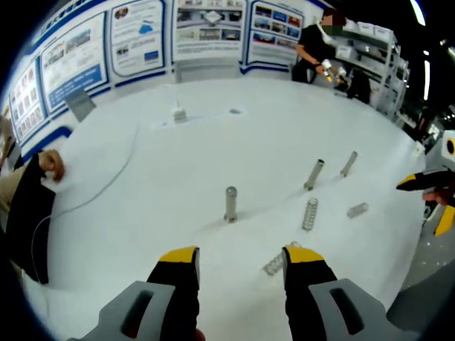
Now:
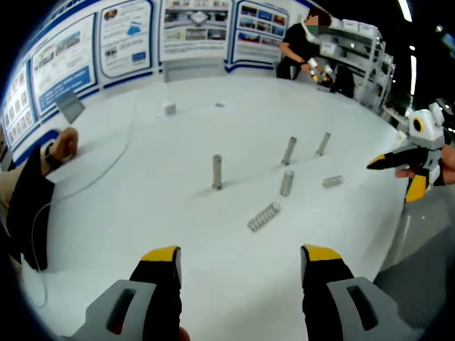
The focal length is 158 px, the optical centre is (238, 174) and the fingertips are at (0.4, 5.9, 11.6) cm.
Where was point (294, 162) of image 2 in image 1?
[318, 185]
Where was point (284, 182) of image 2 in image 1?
[307, 213]
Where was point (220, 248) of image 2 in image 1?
[231, 293]
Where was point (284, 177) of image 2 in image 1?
[307, 206]
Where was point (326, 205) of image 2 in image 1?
[350, 239]
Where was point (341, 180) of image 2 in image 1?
[366, 208]
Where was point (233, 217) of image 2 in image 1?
[247, 257]
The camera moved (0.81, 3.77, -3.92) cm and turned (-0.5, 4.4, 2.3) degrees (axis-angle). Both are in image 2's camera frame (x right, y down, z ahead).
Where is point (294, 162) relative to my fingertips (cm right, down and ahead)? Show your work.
Same point in image 1: (318, 185)
Lens distortion: too large to triangulate
Depth by eye ≈ 30.5 cm
Right of the camera ≈ 11.4 cm
Down from the camera ≈ -2.5 cm
Offset = (right, down, depth) - fingertips = (11.4, -2.5, 30.5) - (0.4, 5.9, 11.6) = (11.0, -8.4, 18.9) cm
Between the fingers? no
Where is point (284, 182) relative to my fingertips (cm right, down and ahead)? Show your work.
Same point in image 1: (307, 213)
Lens distortion: too large to triangulate
Depth by eye ≈ 25.3 cm
Right of the camera ≈ 7.6 cm
Down from the camera ≈ 1.3 cm
Offset = (right, down, depth) - fingertips = (7.6, 1.3, 25.3) - (0.4, 5.9, 11.6) = (7.2, -4.6, 13.7) cm
Between the fingers? no
